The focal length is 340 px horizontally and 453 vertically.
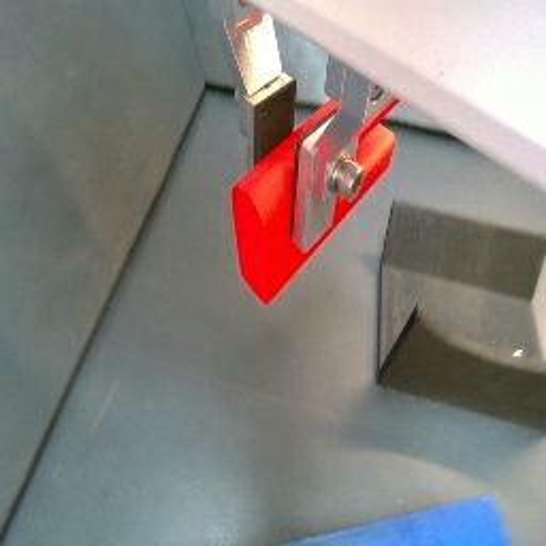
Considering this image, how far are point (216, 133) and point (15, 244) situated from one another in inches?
7.97

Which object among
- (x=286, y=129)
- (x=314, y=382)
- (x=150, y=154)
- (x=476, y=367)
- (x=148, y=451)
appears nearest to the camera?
(x=286, y=129)

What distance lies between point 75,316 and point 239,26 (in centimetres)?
19.4

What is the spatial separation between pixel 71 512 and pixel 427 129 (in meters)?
0.398

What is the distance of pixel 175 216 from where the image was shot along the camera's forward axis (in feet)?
0.994

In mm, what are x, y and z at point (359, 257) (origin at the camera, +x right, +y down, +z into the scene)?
(80, -12, 287)

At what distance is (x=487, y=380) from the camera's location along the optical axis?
201 mm

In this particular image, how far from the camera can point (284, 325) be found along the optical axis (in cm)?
25.7

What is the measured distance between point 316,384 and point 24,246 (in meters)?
0.210

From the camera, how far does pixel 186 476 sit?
0.687ft

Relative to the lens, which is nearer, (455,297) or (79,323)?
(79,323)

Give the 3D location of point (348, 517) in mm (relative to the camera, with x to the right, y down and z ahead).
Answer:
(50, 110, 201)

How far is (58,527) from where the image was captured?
0.196 m

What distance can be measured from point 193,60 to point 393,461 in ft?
1.146

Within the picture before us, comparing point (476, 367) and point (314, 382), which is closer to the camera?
point (476, 367)

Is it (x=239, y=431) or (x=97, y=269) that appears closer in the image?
(x=239, y=431)

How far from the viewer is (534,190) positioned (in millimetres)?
326

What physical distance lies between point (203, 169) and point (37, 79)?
14.1cm

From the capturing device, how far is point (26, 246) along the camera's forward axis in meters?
0.220

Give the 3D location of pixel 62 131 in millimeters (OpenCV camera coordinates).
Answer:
(-153, -81, 249)

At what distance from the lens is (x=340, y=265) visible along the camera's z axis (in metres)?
0.283

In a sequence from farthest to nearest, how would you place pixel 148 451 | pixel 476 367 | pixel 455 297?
pixel 455 297, pixel 148 451, pixel 476 367

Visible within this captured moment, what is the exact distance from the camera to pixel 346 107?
0.103 m
